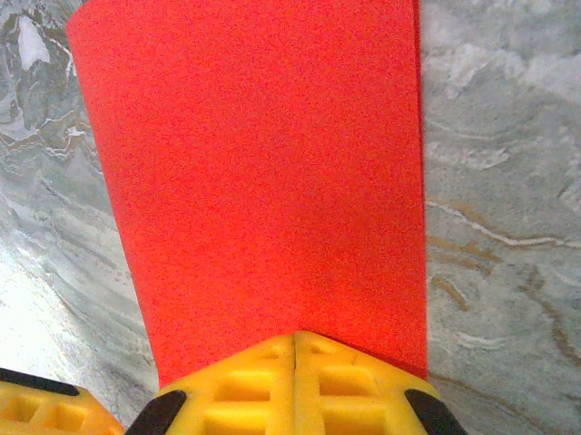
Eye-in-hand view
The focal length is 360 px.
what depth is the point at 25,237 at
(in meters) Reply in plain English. The point at 25,237 has a depth from the camera of 0.174 m.
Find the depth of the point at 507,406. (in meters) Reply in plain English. In camera coordinates, the point at 507,406 has a depth of 0.070 m.
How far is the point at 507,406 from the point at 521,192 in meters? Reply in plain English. Taking depth into account, the point at 507,406 and the point at 521,192 are 0.043 m apart.
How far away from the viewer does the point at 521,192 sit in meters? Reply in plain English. The camera is separated from the point at 521,192 by 0.060 m.
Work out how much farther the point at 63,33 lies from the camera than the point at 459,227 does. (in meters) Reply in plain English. The distance from the camera to the point at 63,33 exceeds that to the point at 459,227 by 0.051 m.
